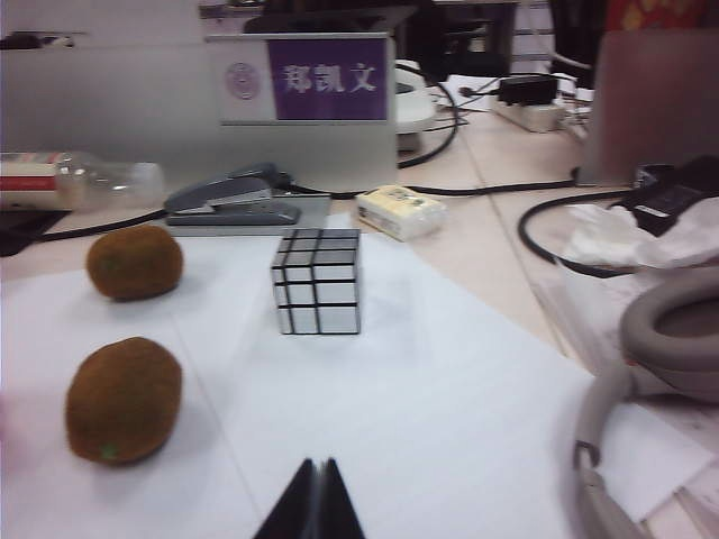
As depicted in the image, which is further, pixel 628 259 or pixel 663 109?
pixel 663 109

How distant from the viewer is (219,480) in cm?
26.6

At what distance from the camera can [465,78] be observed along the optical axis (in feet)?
3.64

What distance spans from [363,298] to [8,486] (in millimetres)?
243

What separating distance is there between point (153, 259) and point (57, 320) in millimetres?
86

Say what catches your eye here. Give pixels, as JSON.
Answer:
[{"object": "mirror cube", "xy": [318, 280]}]

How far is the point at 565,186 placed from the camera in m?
0.59

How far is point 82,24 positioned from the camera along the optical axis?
649 mm

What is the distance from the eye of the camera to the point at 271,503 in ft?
0.83

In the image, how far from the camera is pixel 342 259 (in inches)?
13.48

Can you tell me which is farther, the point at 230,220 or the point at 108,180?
the point at 108,180

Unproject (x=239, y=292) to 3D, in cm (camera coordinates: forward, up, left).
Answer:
(42.0, -2.0, 10.4)

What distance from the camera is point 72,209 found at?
56.5 centimetres

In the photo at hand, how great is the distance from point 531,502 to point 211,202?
40.0 centimetres

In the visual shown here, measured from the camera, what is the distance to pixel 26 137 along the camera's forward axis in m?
0.58

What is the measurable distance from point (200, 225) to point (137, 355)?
0.26 metres

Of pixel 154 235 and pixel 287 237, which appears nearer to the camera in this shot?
pixel 287 237

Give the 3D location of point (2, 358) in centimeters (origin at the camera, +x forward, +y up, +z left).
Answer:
(35.7, -6.3, 25.3)
